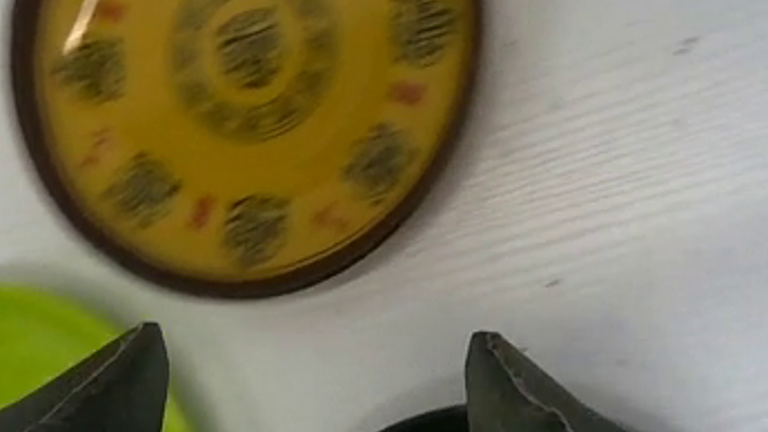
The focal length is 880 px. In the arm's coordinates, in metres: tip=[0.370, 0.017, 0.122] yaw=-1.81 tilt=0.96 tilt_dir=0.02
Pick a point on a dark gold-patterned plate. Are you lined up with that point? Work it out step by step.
Dark gold-patterned plate: at (248, 7)
Where the gripper would land, going straight down: (451, 325)
Offset right in the picture: about -0.061 m
Offset up in the picture: about 0.093 m
Picture right, in the arm's axes = (cos(yaw), sin(yaw)) = (cos(-1.81), sin(-1.81)) = (-0.237, -0.972)
Picture up, in the arm's axes = (-sin(yaw), cos(yaw)) = (0.972, -0.237)
Move = offset right * picture right + offset up * picture up = -0.061 * (-0.237, -0.972) + 0.093 * (0.972, -0.237) = (0.105, 0.037) m
Goal = tip + move = (0.370, 0.017) + (0.105, 0.037) = (0.475, 0.054) m
Length of the move = sqrt(0.105^2 + 0.037^2) = 0.111 m
Lined up (within 0.02 m)? 0.111 >= 0.02, so no
